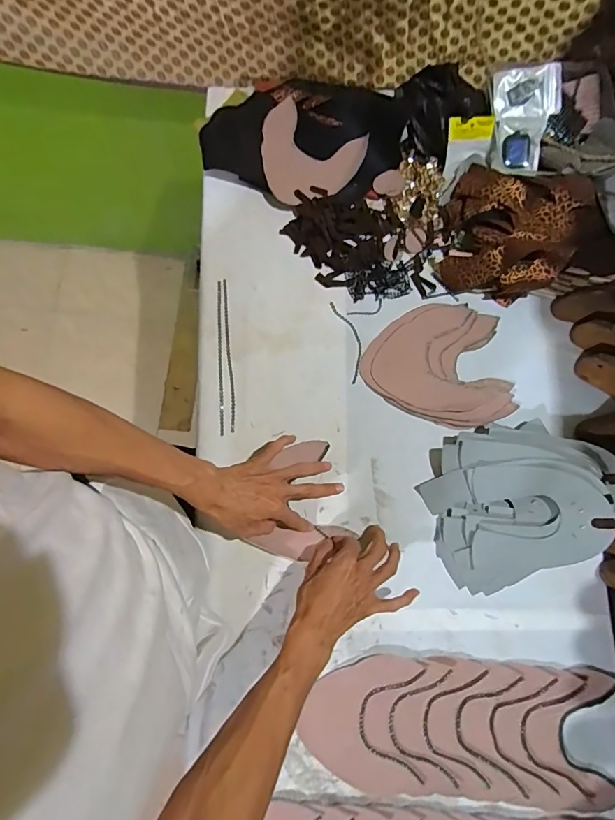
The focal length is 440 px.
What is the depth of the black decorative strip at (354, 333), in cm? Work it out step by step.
Opposite edges: (331, 302), (354, 384)
Real size ~ 13.1 cm
Apparent size = sqrt((354 - 331)**2 + (384 - 302)**2) = 85 px
Depth = focal length * real size / apparent size = 440 * 13.1 / 85 = 67.8 cm
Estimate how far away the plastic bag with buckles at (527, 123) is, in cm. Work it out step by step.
Opposite edges: (529, 66), (527, 174)
Real size ~ 16.8 cm
Apparent size = sqrt((529 - 527)**2 + (174 - 66)**2) = 108 px
Depth = focal length * real size / apparent size = 440 * 16.8 / 108 = 68.4 cm
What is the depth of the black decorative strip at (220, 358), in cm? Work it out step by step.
Opposite edges: (218, 281), (221, 436)
Real size ~ 23.1 cm
Apparent size = sqrt((221 - 218)**2 + (436 - 281)**2) = 155 px
Depth = focal length * real size / apparent size = 440 * 23.1 / 155 = 65.6 cm
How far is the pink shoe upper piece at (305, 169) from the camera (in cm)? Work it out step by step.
Opposite edges: (263, 123), (357, 171)
Real size ~ 16.7 cm
Apparent size = sqrt((357 - 263)**2 + (171 - 123)**2) = 106 px
Depth = focal length * real size / apparent size = 440 * 16.7 / 106 = 69.3 cm
